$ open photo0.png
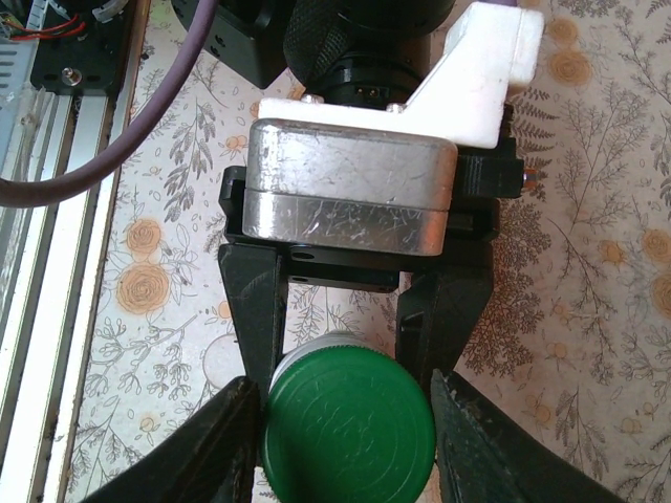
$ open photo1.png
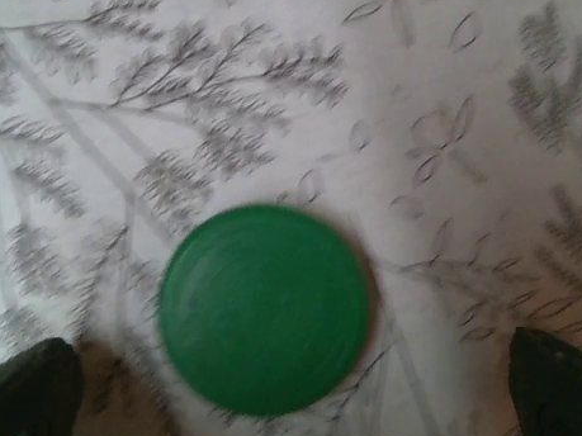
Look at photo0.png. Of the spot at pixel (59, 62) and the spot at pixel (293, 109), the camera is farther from the spot at pixel (59, 62).
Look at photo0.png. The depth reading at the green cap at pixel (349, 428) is nine centimetres.
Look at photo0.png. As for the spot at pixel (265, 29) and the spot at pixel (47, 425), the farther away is the spot at pixel (47, 425).
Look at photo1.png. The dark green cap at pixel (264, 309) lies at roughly ten centimetres from the camera.
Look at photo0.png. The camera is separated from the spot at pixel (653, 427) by twenty-eight centimetres.
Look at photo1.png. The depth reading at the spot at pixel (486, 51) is eleven centimetres.
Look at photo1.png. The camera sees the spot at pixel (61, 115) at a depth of ten centimetres.
